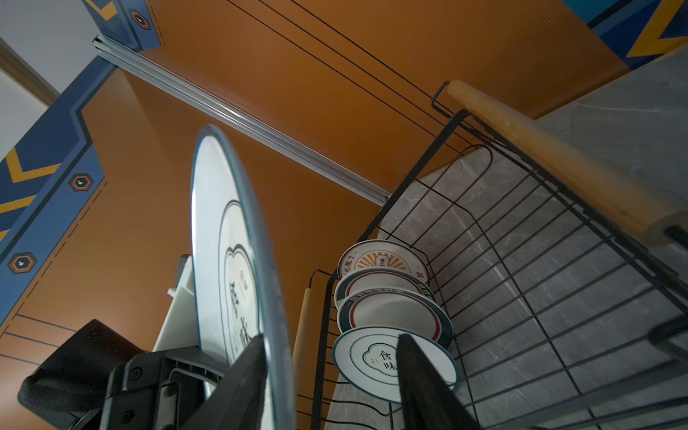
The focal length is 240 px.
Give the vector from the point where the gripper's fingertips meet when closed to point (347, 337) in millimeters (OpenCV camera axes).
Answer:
(18, 132, 268)

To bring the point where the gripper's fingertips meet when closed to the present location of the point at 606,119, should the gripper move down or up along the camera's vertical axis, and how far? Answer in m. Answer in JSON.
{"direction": "up", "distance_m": 0.158}

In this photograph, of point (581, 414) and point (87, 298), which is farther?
point (87, 298)

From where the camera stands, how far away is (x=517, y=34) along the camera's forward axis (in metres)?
0.340

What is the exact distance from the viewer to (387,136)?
0.618 metres

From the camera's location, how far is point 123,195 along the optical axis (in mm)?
623

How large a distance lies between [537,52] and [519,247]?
10.48 inches

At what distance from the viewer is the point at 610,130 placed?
30.3cm

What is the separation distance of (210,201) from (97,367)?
193mm

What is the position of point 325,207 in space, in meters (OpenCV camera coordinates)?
(-0.034, -0.003, 0.817)

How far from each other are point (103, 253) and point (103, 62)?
0.494 metres

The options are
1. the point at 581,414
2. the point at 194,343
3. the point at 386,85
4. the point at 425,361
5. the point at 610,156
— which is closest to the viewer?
the point at 425,361

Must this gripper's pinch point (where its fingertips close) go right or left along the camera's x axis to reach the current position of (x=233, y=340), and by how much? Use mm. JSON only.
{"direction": "left", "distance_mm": 62}

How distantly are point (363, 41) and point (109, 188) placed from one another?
27.38 inches

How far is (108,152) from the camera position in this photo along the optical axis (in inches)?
24.83

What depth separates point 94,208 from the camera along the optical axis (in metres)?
0.597

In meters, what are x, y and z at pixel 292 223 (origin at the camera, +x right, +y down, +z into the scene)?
(-0.139, 0.045, 0.766)

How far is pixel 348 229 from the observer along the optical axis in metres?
0.829

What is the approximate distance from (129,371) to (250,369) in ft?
0.536

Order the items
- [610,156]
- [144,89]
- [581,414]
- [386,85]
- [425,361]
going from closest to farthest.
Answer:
[425,361] < [581,414] < [610,156] < [386,85] < [144,89]

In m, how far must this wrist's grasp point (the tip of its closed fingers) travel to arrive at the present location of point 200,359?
0.133

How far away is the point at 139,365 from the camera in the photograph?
0.171 metres

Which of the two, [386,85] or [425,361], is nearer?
[425,361]

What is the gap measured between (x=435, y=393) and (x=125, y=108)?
0.908 meters

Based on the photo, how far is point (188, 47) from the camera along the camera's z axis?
0.583 meters

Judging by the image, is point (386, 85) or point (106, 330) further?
point (386, 85)

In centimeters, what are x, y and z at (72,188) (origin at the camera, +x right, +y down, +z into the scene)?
(-64.5, -4.6, 59.1)
